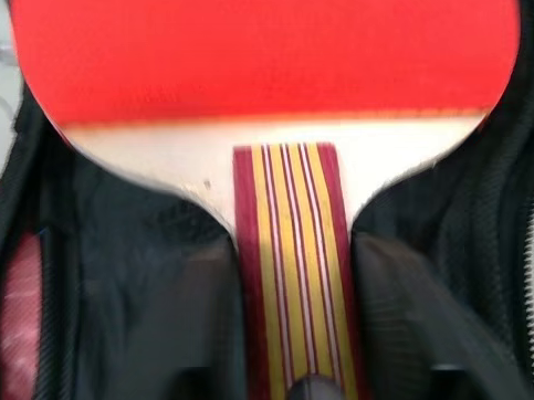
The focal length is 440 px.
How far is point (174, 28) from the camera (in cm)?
11.8
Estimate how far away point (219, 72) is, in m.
0.115
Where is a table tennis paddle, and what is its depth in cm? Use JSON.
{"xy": [169, 55], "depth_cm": 11.6}
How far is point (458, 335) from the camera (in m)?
0.062
